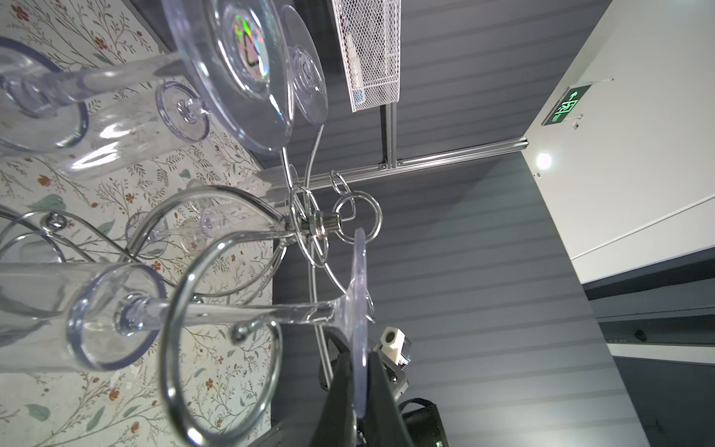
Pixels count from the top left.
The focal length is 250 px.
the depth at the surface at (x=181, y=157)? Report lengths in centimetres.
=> 49.7 centimeters
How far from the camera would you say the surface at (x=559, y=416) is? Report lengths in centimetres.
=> 64.1 centimeters
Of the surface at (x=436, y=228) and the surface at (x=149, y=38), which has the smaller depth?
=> the surface at (x=149, y=38)
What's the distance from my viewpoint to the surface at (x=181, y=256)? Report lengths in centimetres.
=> 46.0 centimeters
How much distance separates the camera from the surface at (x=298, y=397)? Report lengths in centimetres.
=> 73.9 centimeters
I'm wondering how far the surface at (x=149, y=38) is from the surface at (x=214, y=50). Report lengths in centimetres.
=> 58.1 centimeters
